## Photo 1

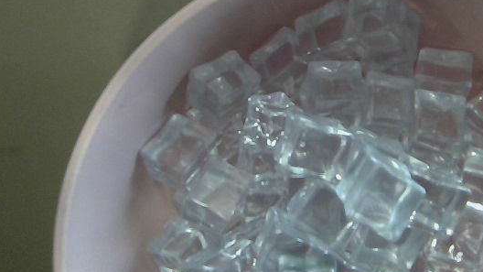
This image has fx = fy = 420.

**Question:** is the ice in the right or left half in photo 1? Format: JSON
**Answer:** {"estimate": "right"}

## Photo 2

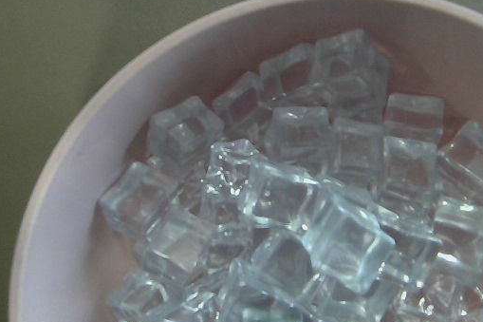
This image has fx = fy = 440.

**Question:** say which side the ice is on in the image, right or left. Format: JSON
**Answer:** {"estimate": "right"}

